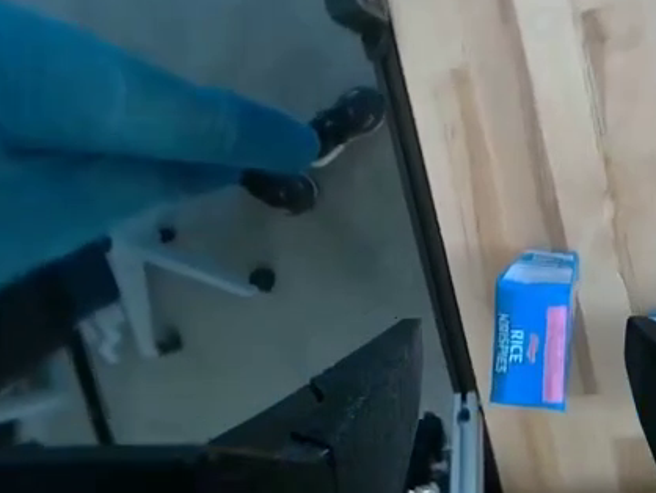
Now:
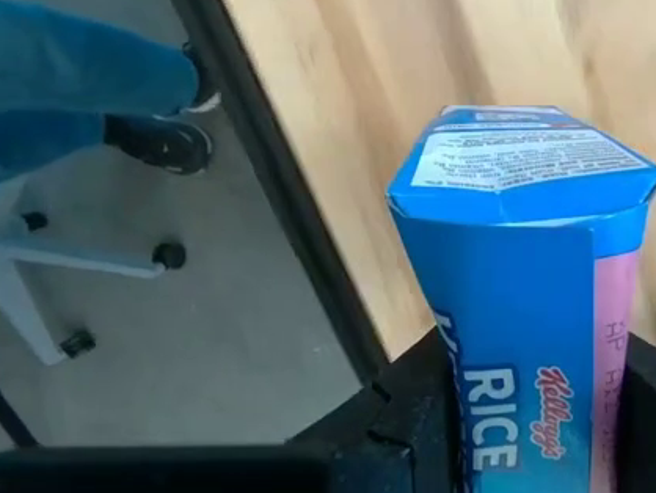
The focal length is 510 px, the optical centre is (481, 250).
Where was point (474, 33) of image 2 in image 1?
[544, 134]
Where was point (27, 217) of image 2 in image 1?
[162, 231]
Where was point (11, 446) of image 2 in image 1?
[92, 427]
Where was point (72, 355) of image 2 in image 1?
[163, 353]
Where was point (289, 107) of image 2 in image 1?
[433, 162]
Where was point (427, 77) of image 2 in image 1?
[514, 155]
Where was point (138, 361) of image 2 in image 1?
[214, 369]
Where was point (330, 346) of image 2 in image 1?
hidden
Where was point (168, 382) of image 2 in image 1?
[234, 392]
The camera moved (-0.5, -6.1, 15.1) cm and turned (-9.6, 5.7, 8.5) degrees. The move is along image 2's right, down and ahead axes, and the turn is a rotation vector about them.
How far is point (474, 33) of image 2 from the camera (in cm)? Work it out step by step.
Match in image 1: (544, 134)
Lens distortion: small
Without the rotation = (544, 134) rotated by (9.6, -5.7, -8.5) degrees = (470, 36)
Shift in x = 470 − 474 = -4 px, too small to triangulate
Estimated depth ≈ 21.2 cm
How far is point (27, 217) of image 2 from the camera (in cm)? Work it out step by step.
Match in image 1: (162, 231)
Lens distortion: too large to triangulate
Estimated depth ≈ 116.3 cm
